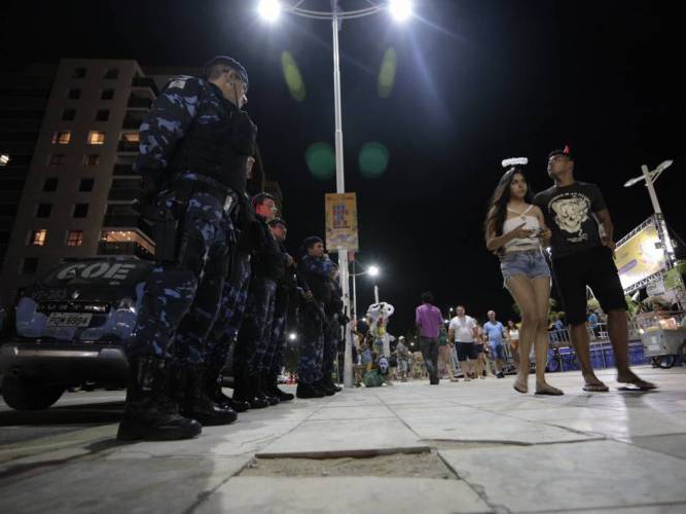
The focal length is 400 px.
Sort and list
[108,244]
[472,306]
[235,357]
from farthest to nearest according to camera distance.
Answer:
[472,306]
[108,244]
[235,357]

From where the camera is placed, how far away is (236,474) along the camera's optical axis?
1.10 metres

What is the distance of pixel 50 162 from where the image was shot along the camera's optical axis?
42366 millimetres

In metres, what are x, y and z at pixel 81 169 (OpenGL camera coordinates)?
(-26.61, 8.96, -42.02)

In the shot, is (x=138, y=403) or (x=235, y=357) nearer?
(x=138, y=403)

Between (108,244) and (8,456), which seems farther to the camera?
(108,244)

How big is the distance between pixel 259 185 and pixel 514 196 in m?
62.2

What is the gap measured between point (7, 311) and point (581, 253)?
17.5 ft

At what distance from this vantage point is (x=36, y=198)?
133 ft

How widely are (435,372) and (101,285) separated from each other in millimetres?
7611

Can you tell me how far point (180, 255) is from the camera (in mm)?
2206

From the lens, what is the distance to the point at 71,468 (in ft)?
4.15

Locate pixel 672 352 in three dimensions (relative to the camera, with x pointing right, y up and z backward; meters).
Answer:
(7.01, -2.03, -8.43)

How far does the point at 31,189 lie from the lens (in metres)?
40.9

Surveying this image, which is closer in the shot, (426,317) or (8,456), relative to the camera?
(8,456)

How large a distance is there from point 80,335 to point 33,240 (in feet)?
147

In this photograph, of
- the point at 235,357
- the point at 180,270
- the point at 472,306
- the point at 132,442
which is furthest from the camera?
the point at 472,306

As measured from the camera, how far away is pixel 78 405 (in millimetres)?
5373

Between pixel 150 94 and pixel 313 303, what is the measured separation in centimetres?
4958

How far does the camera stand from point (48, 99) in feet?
147

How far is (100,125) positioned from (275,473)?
170 feet

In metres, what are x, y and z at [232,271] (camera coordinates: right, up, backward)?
(-0.84, -0.12, -3.13)

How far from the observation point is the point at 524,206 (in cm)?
418
